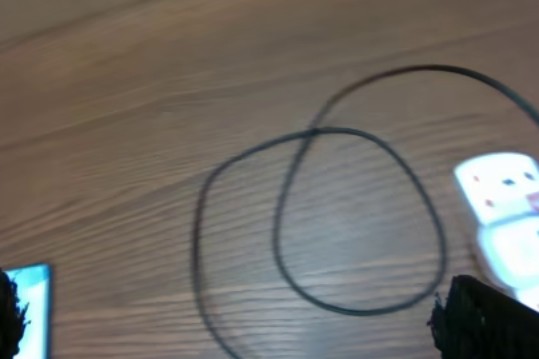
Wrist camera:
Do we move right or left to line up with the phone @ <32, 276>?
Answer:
left
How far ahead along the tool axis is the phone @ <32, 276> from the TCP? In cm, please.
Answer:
28.3 cm
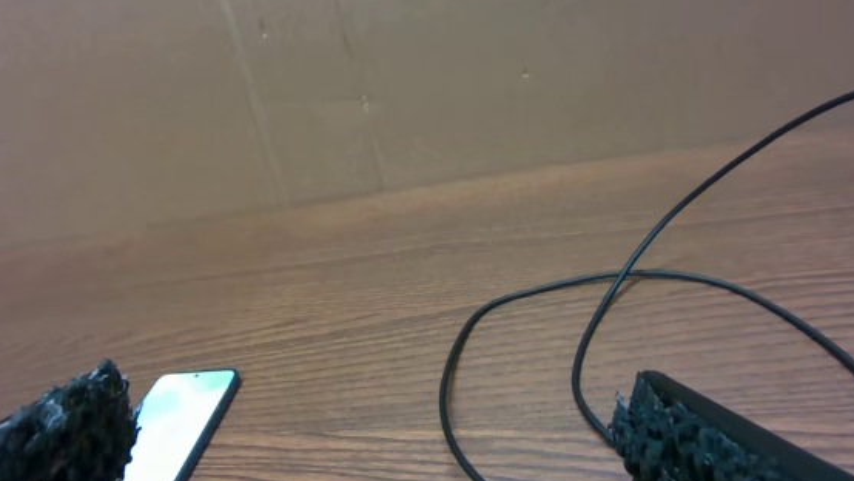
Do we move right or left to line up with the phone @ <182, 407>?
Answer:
left
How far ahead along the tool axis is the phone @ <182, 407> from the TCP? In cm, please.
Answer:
20.0 cm
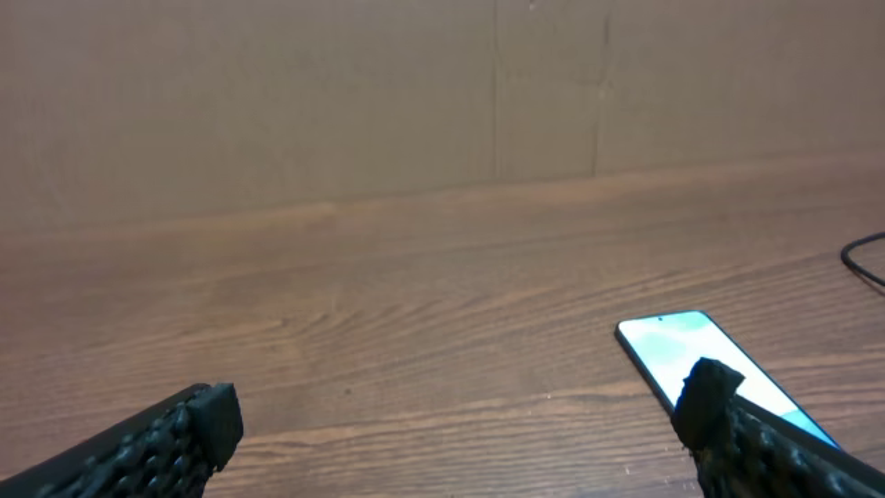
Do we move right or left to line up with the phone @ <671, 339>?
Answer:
right
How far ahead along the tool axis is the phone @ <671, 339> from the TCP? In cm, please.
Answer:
20.1 cm
